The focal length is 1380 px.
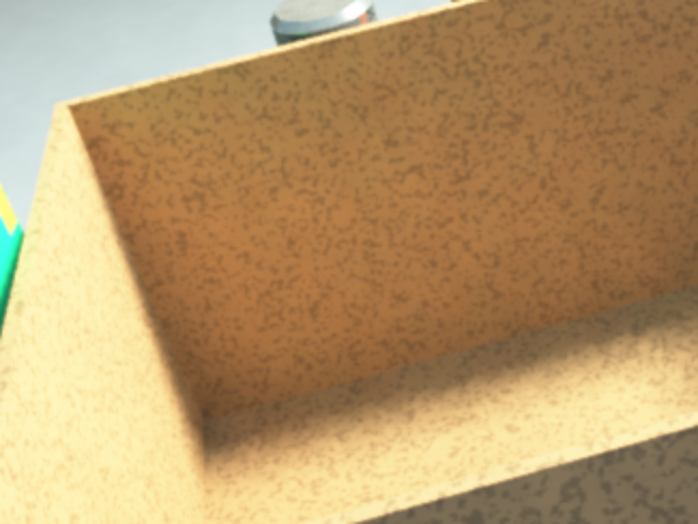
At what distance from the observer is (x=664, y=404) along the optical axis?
585 mm

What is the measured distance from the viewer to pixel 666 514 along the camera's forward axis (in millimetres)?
332

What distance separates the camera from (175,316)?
2.098ft

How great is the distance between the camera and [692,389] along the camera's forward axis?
23.15 inches

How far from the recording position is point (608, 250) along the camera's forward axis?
2.095 ft

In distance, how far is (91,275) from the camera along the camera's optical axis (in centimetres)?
54.5

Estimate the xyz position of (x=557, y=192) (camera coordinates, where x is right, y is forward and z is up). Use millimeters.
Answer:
(93, 621, 32)

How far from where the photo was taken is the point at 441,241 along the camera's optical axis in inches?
24.79

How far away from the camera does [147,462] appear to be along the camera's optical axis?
54.5 cm

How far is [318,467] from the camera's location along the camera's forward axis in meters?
0.617
